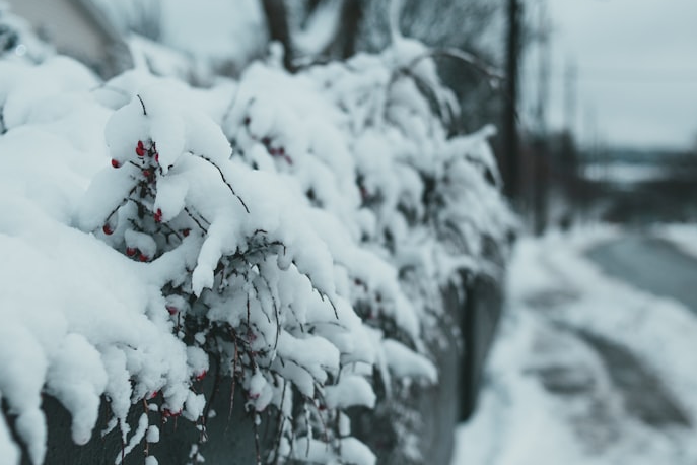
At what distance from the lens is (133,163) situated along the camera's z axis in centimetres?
120

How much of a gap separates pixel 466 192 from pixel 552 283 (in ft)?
45.2

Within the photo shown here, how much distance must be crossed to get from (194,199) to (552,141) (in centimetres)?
6286

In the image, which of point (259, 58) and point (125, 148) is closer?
point (125, 148)

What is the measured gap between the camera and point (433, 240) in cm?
267

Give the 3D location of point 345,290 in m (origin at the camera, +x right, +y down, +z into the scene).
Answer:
(-0.01, 0.14, 1.53)

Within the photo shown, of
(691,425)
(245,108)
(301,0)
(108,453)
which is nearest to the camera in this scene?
(108,453)

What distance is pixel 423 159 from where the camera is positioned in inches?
102

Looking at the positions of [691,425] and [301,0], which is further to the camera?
[301,0]

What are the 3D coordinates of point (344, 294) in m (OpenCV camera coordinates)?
(-0.01, 0.15, 1.53)

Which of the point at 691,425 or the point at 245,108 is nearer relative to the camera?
the point at 245,108

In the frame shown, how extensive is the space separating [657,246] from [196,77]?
122ft

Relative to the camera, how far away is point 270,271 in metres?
1.26

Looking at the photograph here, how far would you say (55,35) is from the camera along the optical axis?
57.5 feet

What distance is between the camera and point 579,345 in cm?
836

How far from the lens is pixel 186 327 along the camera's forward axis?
1273mm

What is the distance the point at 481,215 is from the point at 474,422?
3212 millimetres

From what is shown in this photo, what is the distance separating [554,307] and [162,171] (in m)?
11.5

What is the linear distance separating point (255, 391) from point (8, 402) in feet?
1.97

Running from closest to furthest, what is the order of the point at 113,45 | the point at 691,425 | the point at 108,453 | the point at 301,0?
the point at 108,453 → the point at 691,425 → the point at 301,0 → the point at 113,45

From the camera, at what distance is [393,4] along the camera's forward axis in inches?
110

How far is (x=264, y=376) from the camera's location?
1.42 m

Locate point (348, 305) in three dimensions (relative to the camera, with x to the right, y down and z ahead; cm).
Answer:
(0, 16, 141)
